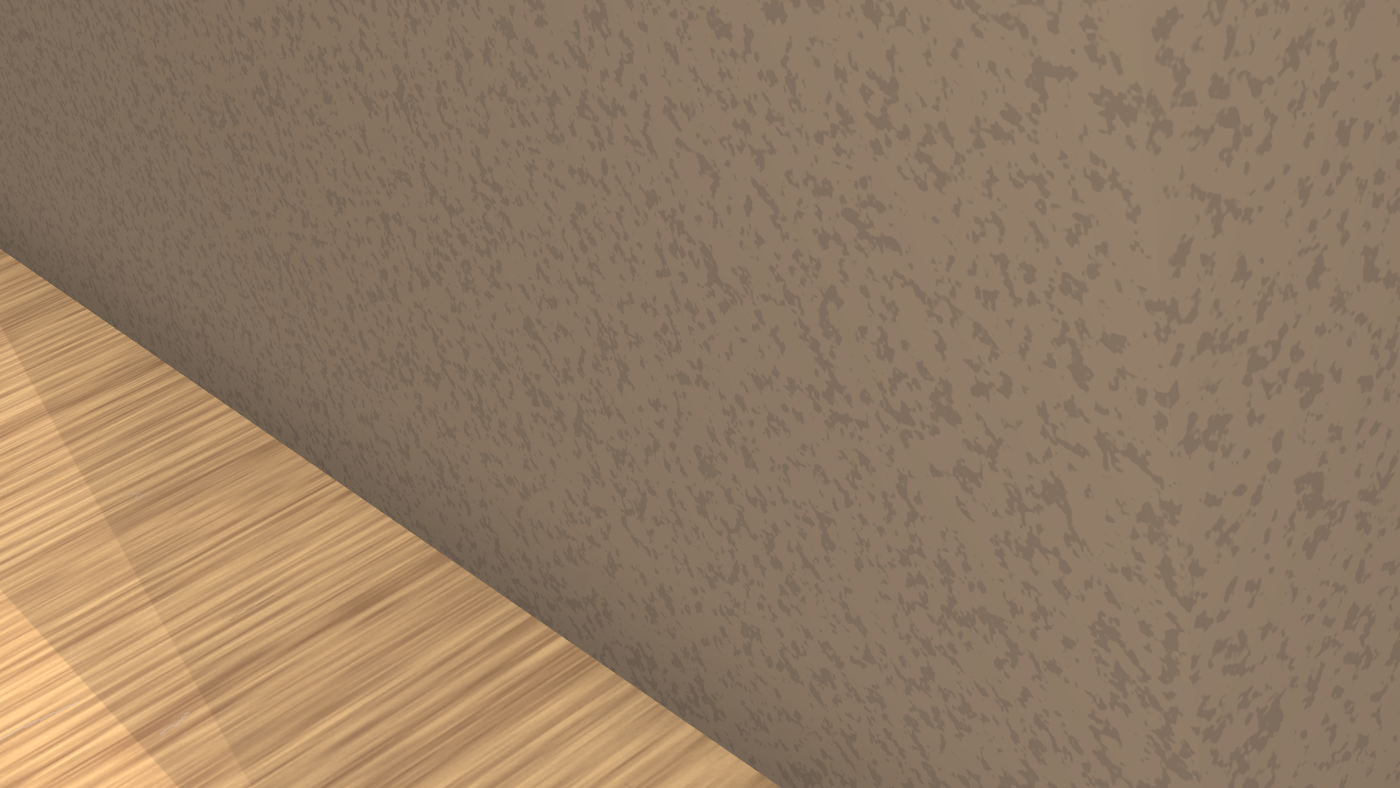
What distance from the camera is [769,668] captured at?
32.2 cm

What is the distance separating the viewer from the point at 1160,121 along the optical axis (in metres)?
0.20

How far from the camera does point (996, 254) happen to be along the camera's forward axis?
0.23 m

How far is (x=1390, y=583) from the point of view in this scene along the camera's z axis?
25.3 centimetres

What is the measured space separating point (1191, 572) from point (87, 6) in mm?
340

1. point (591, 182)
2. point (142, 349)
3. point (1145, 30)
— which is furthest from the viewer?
point (142, 349)

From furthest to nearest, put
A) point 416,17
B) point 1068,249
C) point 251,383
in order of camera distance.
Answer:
1. point 251,383
2. point 416,17
3. point 1068,249

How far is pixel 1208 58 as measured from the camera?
20.3cm

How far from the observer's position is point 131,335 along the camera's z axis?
56.8 centimetres

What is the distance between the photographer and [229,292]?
1.560ft

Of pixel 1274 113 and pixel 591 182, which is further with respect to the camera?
pixel 591 182

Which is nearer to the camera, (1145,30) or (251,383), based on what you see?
(1145,30)

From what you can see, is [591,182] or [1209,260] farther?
[591,182]

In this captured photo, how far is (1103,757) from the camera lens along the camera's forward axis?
0.25m

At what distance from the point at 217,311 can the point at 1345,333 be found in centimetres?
32.5

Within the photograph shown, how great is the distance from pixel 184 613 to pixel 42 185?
0.666ft

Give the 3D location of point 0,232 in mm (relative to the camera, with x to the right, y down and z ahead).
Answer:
(-233, -54, 652)

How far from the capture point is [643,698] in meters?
0.37

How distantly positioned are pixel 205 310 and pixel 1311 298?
13.22 inches

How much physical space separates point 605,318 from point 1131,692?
113 mm

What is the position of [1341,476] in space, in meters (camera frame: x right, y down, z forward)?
(0.078, 0.010, 0.239)

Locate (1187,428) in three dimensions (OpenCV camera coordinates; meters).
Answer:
(0.054, 0.004, 0.219)
